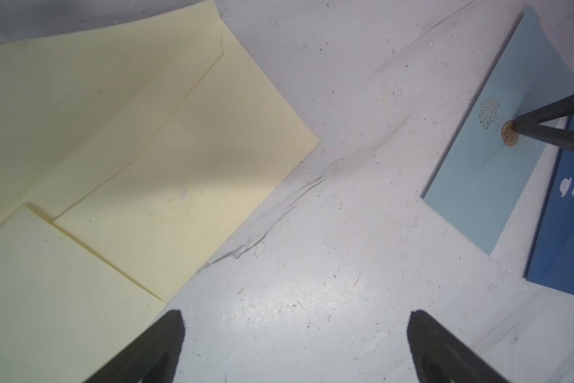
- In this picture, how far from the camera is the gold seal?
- approximately 24.6 centimetres
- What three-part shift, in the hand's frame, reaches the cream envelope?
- 8.0 centimetres to the left, 3.7 centimetres up and 10.2 centimetres forward
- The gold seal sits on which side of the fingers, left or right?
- right
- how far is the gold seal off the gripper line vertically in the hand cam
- 2.9 centimetres up
